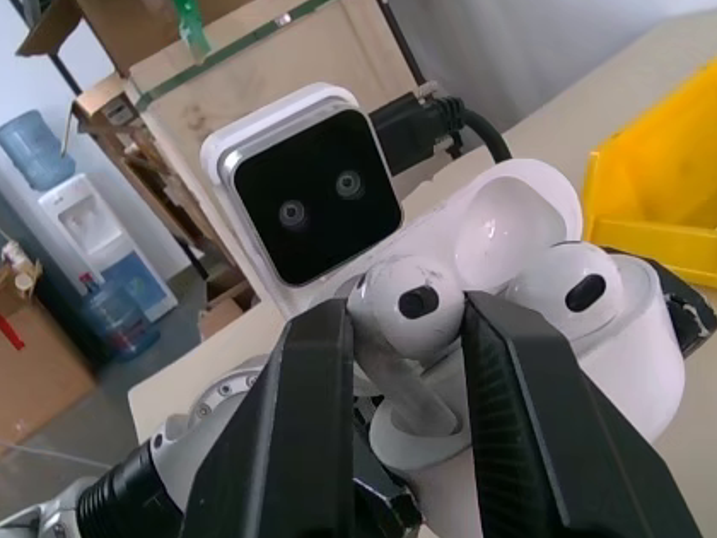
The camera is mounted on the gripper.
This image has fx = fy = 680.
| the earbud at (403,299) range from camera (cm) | 10 |
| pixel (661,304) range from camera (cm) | 11 |
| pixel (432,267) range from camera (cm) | 10 |
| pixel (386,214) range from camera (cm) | 19 |
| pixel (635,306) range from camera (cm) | 11 |
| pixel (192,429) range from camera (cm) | 26 |
